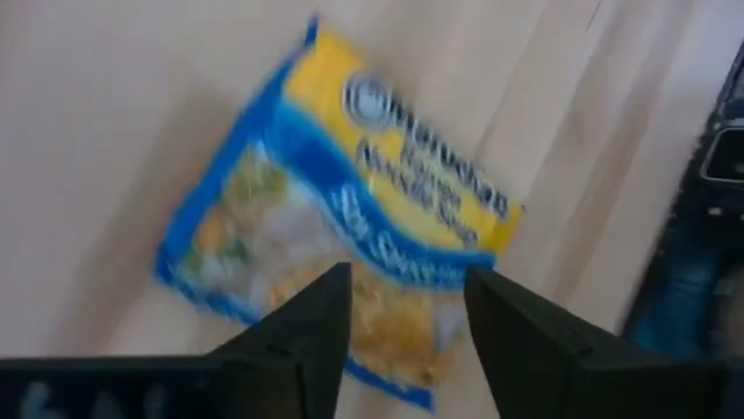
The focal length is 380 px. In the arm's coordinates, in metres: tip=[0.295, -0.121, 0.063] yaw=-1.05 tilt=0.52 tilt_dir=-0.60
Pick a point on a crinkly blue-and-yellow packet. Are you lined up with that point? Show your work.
Crinkly blue-and-yellow packet: at (337, 184)
Where the gripper would land: (362, 255)
Error right in the image ≈ -0.008 m
Error up in the image ≈ 0.026 m
Image right, in the arm's axes = (cos(yaw), sin(yaw)) = (cos(-1.05), sin(-1.05)) = (0.498, -0.867)
Image up, in the arm's axes = (-sin(yaw), cos(yaw)) = (0.867, 0.498)
Move = error right × image right + error up × image up = -0.008 × (0.498, -0.867) + 0.026 × (0.867, 0.498) = (0.019, 0.020) m
New position = tip + move = (0.295, -0.121) + (0.019, 0.020) = (0.314, -0.101) m
Distance to move = √(0.019² + 0.020²) = 0.028 m
Lined up (within 0.02 m)? 0.028 ≥ 0.02, so no
